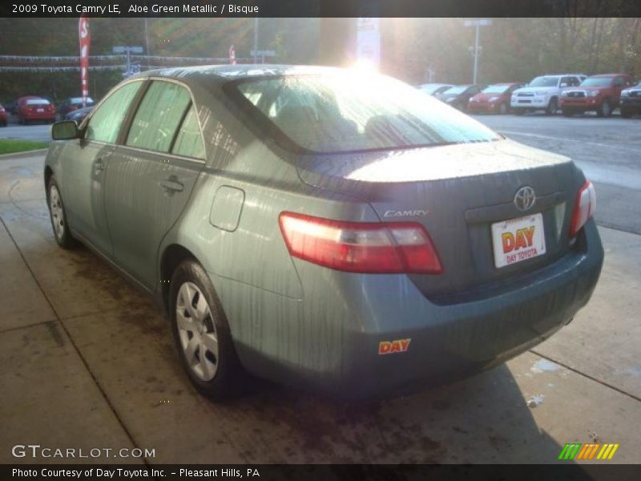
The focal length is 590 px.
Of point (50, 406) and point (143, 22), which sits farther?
point (143, 22)

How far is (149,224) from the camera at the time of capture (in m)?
3.11

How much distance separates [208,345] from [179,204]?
0.69 metres

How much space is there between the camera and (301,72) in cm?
330

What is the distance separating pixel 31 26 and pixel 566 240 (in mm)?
51316

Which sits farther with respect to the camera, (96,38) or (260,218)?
(96,38)

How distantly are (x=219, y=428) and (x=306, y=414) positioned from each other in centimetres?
40

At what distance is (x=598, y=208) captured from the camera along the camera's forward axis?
6656 mm

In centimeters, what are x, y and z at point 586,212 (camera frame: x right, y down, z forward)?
(124, -13, 276)

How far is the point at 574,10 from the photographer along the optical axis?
39.3m

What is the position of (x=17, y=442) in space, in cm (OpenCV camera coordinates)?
(-129, 86, 252)

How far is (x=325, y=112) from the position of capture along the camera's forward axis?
287 centimetres

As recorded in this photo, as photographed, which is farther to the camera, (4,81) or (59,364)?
(4,81)

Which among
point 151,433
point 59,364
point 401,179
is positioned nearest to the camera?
point 401,179

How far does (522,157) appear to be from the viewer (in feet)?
8.58

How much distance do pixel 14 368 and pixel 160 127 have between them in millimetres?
1515

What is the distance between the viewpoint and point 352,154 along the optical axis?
8.24 feet

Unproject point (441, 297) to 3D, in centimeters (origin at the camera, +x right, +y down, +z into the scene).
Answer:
(44, 21, 216)

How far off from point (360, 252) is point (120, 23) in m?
52.6

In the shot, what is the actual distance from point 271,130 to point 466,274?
105cm

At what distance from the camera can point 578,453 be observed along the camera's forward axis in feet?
8.06

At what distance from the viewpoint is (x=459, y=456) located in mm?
2434

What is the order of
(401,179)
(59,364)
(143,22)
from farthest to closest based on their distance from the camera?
(143,22) > (59,364) > (401,179)
